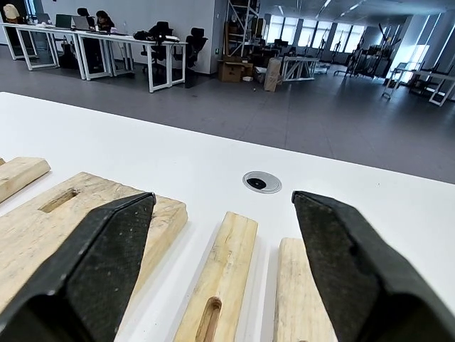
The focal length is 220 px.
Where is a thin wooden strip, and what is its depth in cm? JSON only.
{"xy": [210, 317], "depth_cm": 15.0}
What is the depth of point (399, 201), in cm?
31.3
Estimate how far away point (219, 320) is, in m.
0.14
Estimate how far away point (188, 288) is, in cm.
18.1
